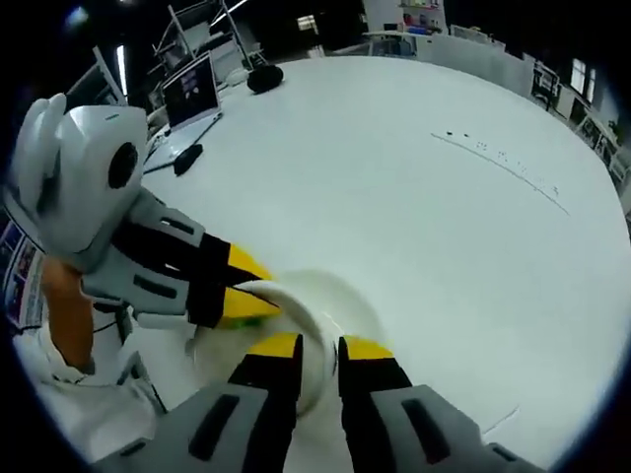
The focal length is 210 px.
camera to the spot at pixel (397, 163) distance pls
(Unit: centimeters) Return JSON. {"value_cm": 26.4}
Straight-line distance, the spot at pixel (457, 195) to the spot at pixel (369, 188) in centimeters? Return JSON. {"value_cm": 11.7}
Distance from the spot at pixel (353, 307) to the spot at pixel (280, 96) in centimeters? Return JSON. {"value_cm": 62.8}
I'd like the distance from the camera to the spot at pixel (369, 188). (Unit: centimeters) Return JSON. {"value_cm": 25.1}
